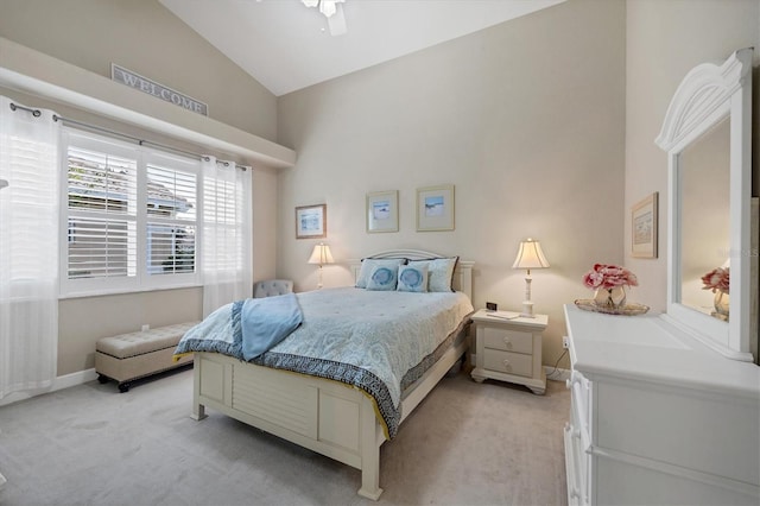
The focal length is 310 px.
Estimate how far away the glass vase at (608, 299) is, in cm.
157.3
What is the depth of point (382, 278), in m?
3.393
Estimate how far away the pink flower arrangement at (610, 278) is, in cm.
156.5
